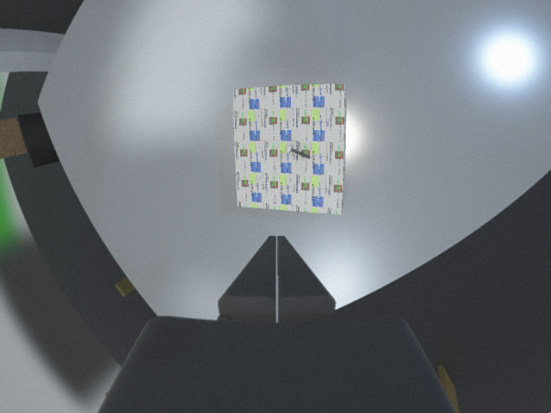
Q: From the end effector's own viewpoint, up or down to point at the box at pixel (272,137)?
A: Up.
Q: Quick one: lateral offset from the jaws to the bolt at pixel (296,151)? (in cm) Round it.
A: Right: 3 centimetres.
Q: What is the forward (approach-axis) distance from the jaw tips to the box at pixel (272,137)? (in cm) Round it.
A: Approx. 25 centimetres.
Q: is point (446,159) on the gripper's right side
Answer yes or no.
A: Yes.
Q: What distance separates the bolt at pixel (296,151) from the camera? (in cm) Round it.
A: Approx. 38 centimetres.
